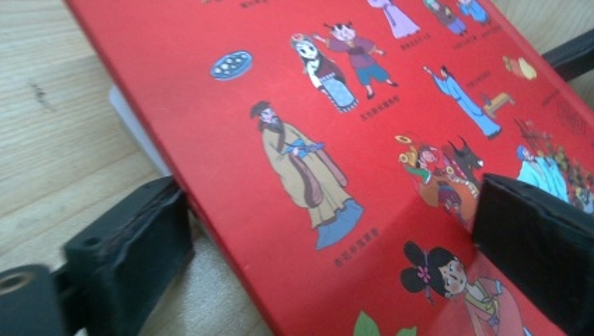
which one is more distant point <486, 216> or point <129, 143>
Point <129, 143>.
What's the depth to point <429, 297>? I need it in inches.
3.1 inches.
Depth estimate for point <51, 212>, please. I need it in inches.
3.8 inches.
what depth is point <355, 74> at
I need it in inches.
4.1 inches.
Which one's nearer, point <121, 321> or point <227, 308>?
Point <121, 321>.
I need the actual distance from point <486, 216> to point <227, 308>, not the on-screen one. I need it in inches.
3.1 inches.
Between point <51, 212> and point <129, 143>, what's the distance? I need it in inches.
1.3 inches.
